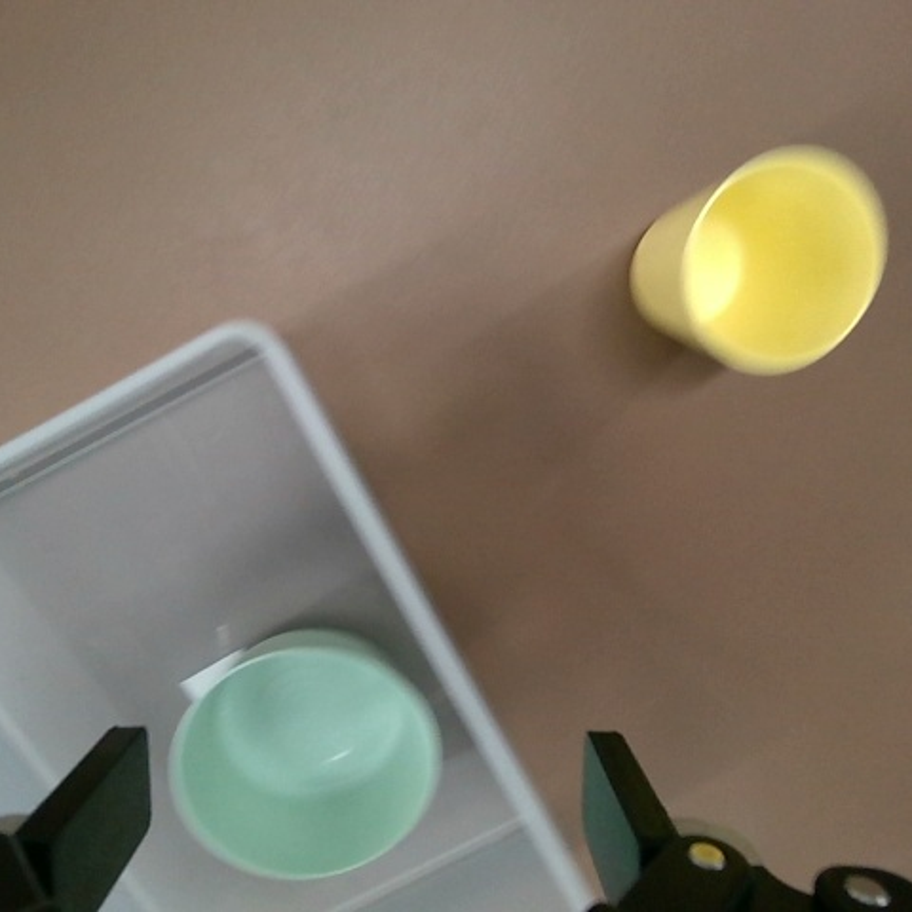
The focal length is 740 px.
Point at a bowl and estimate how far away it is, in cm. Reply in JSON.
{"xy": [306, 753], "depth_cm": 39.0}
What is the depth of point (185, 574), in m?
0.36
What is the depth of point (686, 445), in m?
0.37
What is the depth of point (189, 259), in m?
0.33
